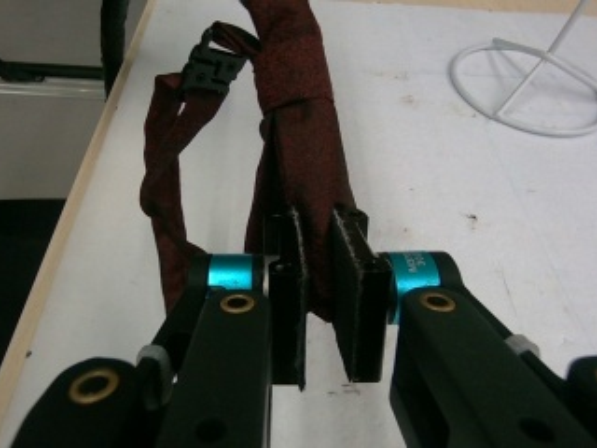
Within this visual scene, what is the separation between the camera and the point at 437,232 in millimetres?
269

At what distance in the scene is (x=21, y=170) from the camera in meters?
1.261

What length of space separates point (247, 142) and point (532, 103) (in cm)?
25.6

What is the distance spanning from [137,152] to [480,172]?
0.253 metres

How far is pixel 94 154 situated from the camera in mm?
284

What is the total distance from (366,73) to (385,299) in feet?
1.119

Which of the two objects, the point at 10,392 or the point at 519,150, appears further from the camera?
the point at 519,150

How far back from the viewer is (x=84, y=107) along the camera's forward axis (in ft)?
4.888

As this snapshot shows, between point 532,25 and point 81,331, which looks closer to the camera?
point 81,331

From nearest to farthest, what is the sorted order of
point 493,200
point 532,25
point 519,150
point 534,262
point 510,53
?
point 534,262 → point 493,200 → point 519,150 → point 510,53 → point 532,25

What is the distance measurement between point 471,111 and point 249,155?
0.650ft

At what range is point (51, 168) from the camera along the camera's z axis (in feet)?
4.192

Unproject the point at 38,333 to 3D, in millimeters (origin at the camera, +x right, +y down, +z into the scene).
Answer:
(-136, 57, 202)

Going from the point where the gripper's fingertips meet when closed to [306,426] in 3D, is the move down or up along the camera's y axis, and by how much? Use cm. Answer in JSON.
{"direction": "down", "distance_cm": 8.8}

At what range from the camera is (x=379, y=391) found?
203mm

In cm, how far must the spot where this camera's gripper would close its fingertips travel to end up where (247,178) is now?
17.6

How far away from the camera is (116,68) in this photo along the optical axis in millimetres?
378

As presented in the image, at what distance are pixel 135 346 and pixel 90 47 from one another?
1948 millimetres

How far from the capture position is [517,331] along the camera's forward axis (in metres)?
0.231

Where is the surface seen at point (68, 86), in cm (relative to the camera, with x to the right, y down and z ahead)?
(-92.2, -55.0, 155.4)

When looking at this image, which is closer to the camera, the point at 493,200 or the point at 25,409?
the point at 25,409

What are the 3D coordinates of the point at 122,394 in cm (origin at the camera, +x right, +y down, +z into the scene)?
(-2.2, 2.1, 4.8)

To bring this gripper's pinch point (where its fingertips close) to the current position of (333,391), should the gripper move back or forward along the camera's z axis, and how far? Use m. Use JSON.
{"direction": "forward", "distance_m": 0.087}

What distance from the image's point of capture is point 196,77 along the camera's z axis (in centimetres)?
12.5

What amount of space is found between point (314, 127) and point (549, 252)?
0.238m

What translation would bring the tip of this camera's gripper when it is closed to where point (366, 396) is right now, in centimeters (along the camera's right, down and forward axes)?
(3.2, 7.8, 8.8)

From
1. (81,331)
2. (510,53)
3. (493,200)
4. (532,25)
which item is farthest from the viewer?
(532,25)
